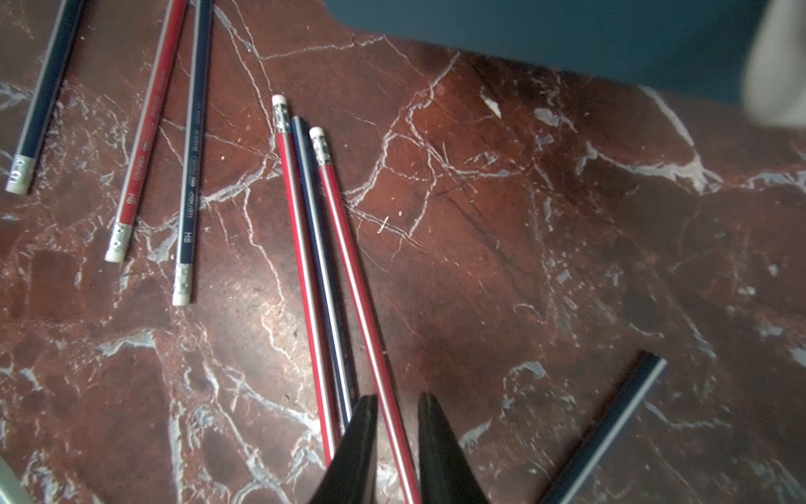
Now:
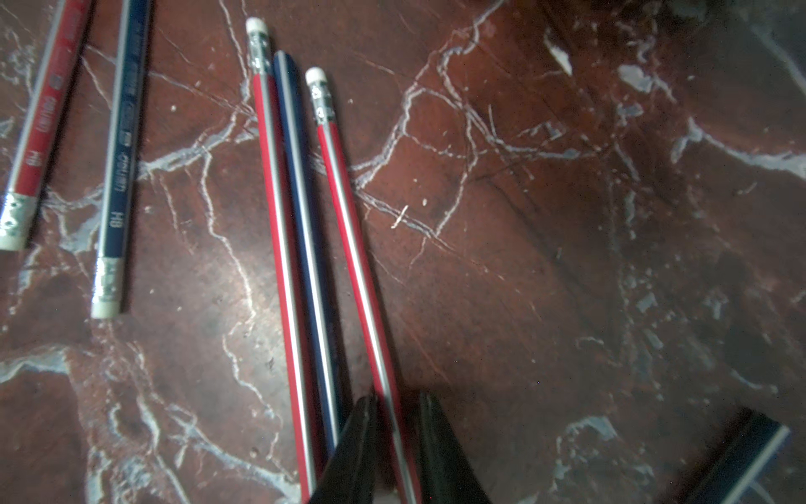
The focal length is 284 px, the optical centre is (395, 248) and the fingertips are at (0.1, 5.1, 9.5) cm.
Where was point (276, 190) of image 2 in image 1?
[296, 211]
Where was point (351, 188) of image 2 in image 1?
[346, 207]
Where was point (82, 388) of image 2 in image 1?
[165, 357]
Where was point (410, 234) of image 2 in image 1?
[391, 237]
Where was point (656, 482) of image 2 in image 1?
[577, 407]
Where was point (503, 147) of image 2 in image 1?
[454, 171]
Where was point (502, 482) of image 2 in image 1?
[465, 413]
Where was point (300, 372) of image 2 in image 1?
[317, 339]
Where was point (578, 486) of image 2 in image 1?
[520, 413]
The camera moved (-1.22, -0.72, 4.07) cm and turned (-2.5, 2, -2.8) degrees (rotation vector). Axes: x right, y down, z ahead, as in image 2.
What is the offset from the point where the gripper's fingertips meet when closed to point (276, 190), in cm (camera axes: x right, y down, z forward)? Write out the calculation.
Match in image 1: (296, 211)
Lens distortion: small
Corrected for the turn = (296, 211) rotated by (2.5, -2, 2.8) degrees = (286, 193)
Parallax in x = 286 - 276 = 10 px
Pixels from centre = 286 - 395 = -109 px
Depth = (focal length · move right - pixels from centre · move ahead) / parallax = (284 · (-1.22) - (-109) · 4.07) / 10 = (-346.48 - (-443.63)) / 10 = 97.15 / 10 = 9.7 cm
Right of the camera ≈ -4.1 cm
Down from the camera ≈ -1.8 cm
From the fingertips = (right, down, depth) - fingertips = (-4.1, -1.8, 9.7) - (0.1, 5.1, 9.5) = (-4.2, -6.9, 0.2) cm
Between the fingers? no
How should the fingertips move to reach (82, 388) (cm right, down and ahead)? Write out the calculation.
Match in image 1: (165, 357)
Lens distortion: small
Corrected for the turn = (165, 357) rotated by (2.5, -2, 2.8) degrees = (147, 334)
Parallax in x = 147 - 82 = 65 px
Pixels from centre = 147 - 395 = -248 px
Depth = (focal length · move right - pixels from centre · move ahead) / parallax = (284 · (-1.22) - (-248) · 4.07) / 65 = (-346.48 - (-1009.36)) / 65 = 662.88 / 65 = 10.2 cm
Right of the camera ≈ -11.3 cm
Down from the camera ≈ 4.7 cm
From the fingertips = (right, down, depth) - fingertips = (-11.3, 4.7, 10.2) - (0.1, 5.1, 9.5) = (-11.4, -0.4, 0.7) cm
Between the fingers? no
